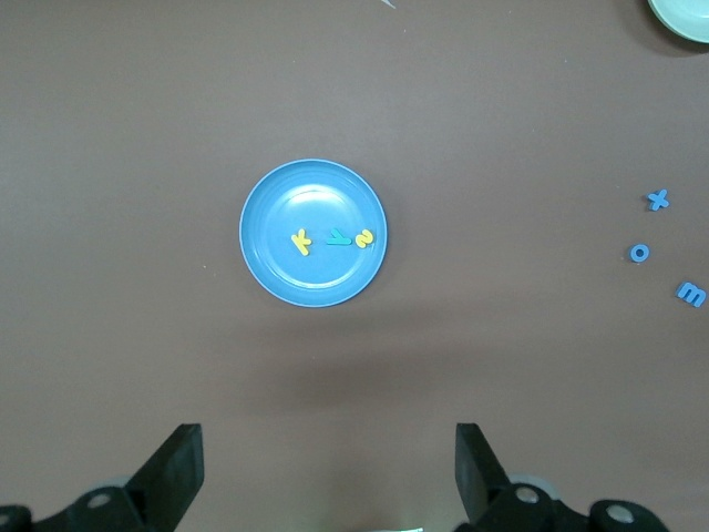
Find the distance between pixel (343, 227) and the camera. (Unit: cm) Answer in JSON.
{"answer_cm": 58.7}
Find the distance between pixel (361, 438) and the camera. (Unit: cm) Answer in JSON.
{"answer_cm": 64.1}
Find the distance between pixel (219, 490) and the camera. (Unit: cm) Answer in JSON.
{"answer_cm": 66.0}
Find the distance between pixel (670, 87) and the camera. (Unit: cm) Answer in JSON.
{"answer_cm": 55.9}
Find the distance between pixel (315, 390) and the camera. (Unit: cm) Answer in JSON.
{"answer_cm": 63.1}
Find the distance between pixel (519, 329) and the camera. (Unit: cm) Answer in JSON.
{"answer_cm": 61.2}
